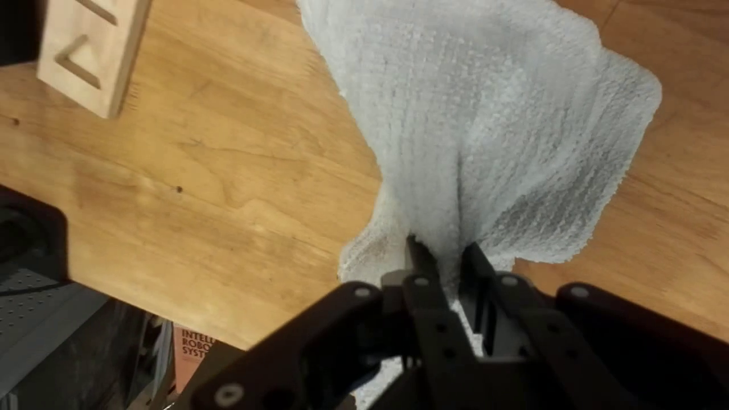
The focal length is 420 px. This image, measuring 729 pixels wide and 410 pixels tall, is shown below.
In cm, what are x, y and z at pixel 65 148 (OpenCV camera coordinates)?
(-24.2, -4.7, 33.7)

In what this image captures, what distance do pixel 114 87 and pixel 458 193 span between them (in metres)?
0.264

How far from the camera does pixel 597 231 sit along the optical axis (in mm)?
286

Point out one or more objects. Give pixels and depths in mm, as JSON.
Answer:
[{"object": "cloth", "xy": [455, 114], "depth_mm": 142}]

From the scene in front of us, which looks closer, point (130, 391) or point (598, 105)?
point (598, 105)

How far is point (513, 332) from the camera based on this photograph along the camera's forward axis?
0.104m

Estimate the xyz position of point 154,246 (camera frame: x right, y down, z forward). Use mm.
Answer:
(-187, 35, 368)

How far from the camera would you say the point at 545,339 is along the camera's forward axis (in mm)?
94

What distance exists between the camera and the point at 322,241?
333 millimetres

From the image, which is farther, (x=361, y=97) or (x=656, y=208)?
(x=656, y=208)

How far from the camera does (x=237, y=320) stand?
1.287 ft

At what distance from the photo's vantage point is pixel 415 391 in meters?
0.086

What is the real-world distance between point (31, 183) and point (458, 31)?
1.283 ft

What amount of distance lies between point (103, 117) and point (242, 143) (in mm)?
112

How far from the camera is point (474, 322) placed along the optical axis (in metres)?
0.141

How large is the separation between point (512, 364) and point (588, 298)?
0.038 m

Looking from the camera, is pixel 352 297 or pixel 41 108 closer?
pixel 352 297

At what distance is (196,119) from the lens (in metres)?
0.303
